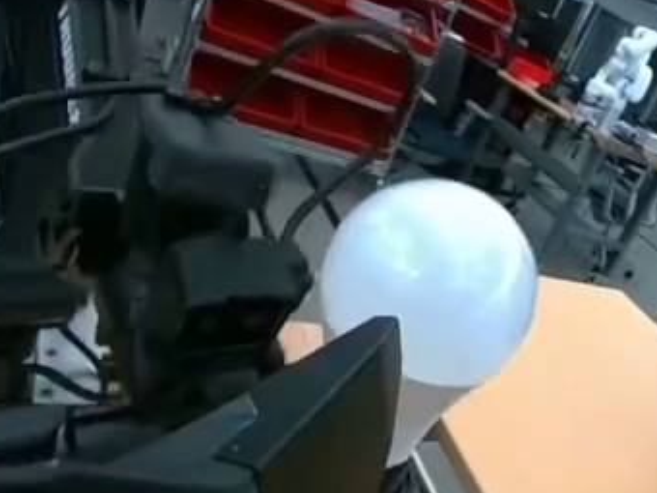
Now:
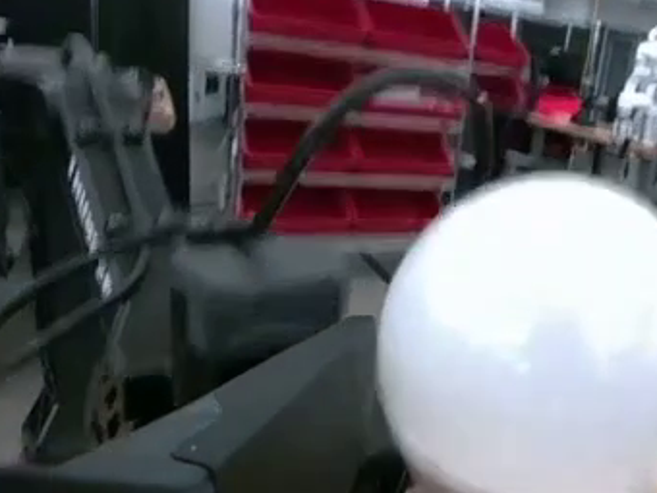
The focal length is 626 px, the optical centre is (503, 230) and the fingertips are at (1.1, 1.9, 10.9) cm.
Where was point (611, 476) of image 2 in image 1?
[458, 370]
